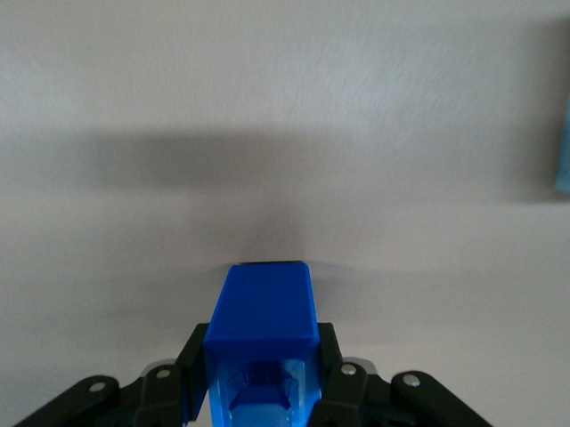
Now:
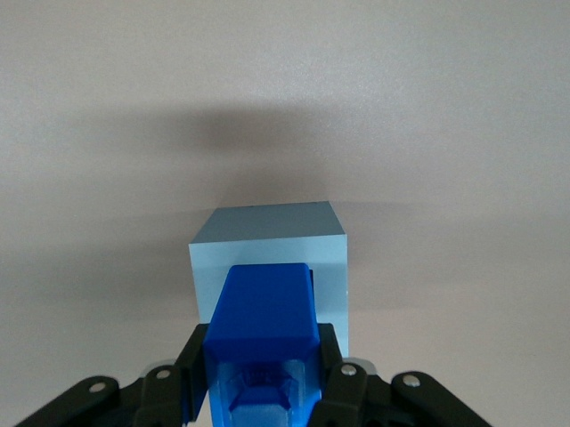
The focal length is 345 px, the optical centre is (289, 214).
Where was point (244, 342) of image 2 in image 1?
moved
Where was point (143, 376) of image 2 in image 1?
on the gripper
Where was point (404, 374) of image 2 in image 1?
on the gripper
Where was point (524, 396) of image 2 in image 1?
out of view
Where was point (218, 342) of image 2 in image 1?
on the gripper
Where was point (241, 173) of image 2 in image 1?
out of view
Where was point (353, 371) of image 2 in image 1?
on the gripper
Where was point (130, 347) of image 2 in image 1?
[401, 253]
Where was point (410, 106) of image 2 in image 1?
out of view
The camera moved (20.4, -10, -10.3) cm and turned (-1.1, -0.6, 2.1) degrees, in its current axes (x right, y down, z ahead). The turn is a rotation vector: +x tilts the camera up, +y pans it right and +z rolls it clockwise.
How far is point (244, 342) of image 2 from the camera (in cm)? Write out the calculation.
Match in image 1: it moved, so can't triangulate
Estimated depth ≈ 12.9 cm
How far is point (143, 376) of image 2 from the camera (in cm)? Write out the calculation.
Match in image 1: it moves with the camera, so can't triangulate
Estimated depth ≈ 10.5 cm
